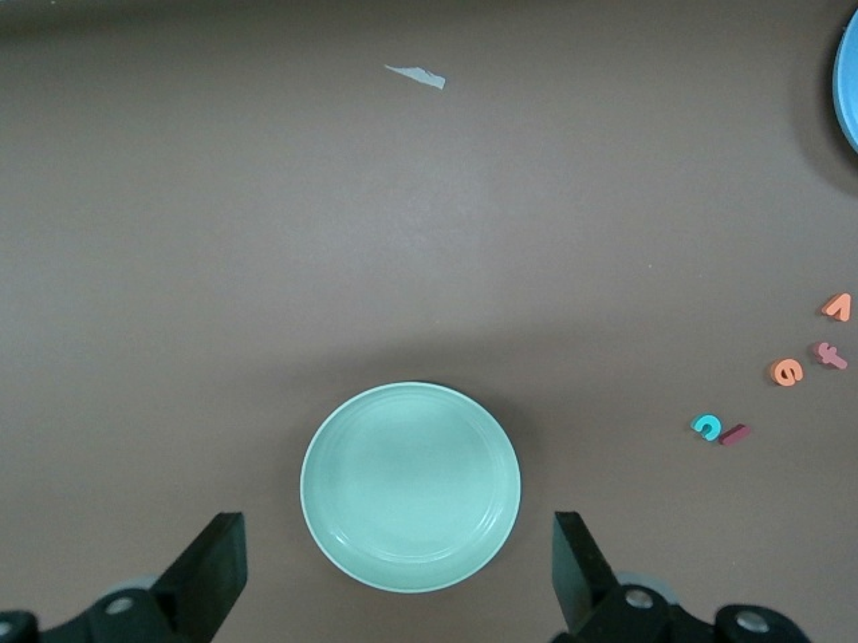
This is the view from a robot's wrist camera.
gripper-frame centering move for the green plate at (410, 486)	left: 1.1 cm; down: 11.5 cm
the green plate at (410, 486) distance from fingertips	33.3 cm
